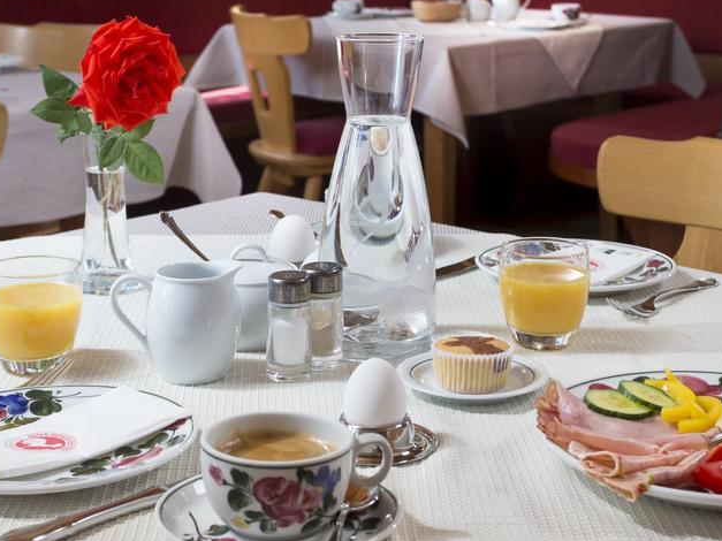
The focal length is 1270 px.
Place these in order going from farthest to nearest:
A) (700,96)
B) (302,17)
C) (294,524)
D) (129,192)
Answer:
1. (700,96)
2. (302,17)
3. (129,192)
4. (294,524)

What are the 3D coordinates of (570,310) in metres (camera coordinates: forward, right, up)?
(1.16, 0.19, -0.04)

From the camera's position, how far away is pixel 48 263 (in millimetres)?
1179

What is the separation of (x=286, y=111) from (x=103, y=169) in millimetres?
2661

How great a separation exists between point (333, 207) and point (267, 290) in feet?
0.33

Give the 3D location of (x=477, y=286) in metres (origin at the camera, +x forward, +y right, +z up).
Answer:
(1.37, 0.13, -0.02)

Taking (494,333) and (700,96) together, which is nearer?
(494,333)

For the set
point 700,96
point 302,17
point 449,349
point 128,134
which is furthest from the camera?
point 700,96

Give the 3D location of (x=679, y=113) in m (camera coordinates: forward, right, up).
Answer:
(4.22, 1.06, 0.52)

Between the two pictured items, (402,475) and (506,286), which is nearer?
(402,475)

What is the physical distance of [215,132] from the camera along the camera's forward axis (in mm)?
2864

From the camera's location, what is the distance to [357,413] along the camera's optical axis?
3.04 feet

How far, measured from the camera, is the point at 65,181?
8.36 feet

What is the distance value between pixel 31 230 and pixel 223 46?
173 centimetres

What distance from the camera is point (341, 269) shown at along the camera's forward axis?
1109mm

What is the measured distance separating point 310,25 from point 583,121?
3.00ft

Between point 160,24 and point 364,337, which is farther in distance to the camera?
point 160,24

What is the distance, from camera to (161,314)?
3.44 feet

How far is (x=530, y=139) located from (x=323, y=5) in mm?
1086

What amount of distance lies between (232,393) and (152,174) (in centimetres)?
31

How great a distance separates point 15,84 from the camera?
2.78m

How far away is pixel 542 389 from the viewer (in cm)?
105

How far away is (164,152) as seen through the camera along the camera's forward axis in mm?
2848
